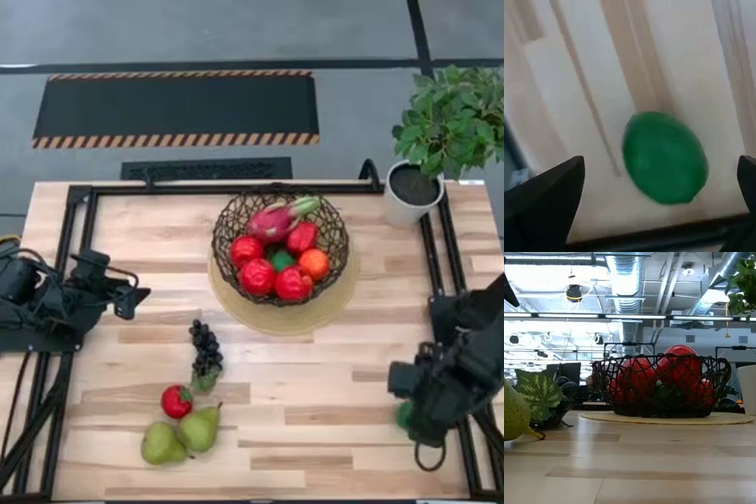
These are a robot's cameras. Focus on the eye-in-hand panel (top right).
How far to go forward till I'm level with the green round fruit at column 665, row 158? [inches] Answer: Approx. 2.5 inches.
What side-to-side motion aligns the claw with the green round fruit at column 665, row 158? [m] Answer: 0.010 metres to the right to line up with the green round fruit at column 665, row 158.
